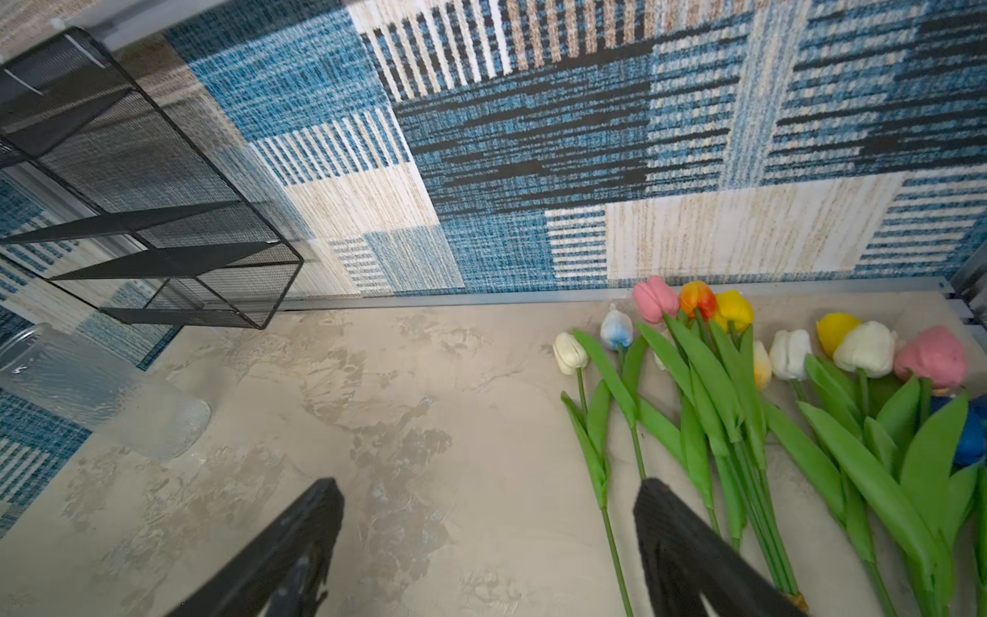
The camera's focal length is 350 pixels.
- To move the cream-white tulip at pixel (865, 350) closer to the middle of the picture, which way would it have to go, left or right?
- left
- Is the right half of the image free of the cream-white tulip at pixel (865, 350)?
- no
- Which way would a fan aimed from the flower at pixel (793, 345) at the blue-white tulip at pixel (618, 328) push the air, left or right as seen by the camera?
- left
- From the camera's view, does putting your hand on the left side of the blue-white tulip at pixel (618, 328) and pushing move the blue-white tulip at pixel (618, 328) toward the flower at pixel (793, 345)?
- yes
